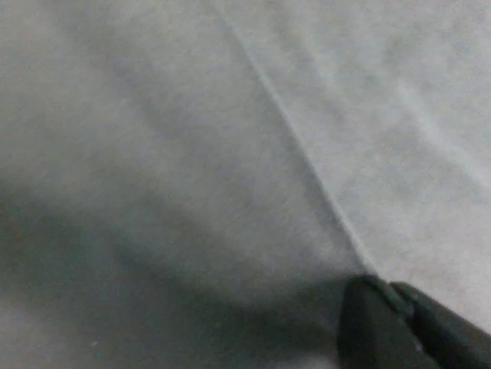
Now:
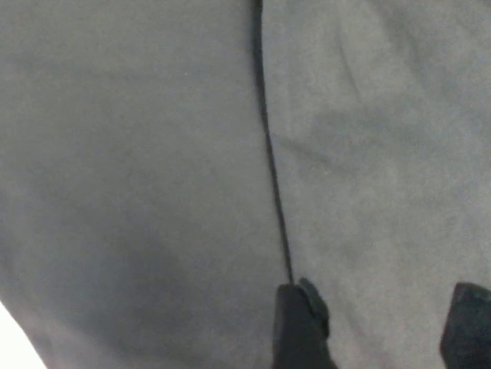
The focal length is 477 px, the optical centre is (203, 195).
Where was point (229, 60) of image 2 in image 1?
out of view
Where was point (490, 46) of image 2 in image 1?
out of view
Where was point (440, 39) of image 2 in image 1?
out of view
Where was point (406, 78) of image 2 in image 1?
out of view
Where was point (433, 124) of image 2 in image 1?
out of view
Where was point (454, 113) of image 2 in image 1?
out of view
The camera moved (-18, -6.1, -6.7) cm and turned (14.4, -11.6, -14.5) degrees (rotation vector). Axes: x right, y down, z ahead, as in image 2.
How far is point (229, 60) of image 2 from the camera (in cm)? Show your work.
Same point in image 1: out of view, so can't triangulate
Depth by eye ≈ 21.0 cm
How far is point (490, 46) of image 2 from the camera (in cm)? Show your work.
Same point in image 1: out of view, so can't triangulate
Depth by eye ≈ 20.9 cm
